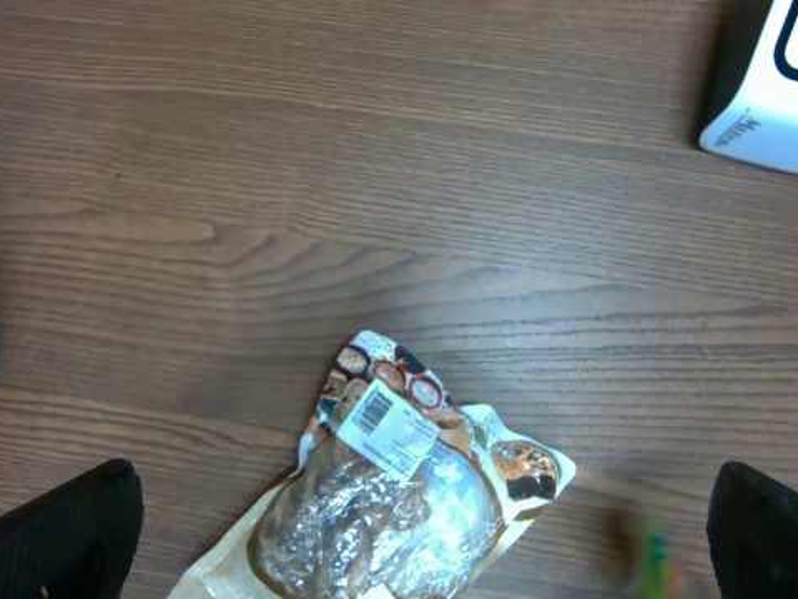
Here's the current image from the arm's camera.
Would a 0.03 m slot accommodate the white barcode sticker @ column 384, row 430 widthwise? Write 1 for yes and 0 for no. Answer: 0
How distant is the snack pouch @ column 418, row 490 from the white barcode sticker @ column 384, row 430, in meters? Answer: 0.038 m
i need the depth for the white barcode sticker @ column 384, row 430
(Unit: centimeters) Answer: 30.6 cm
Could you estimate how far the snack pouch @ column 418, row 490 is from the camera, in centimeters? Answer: 30.2 cm
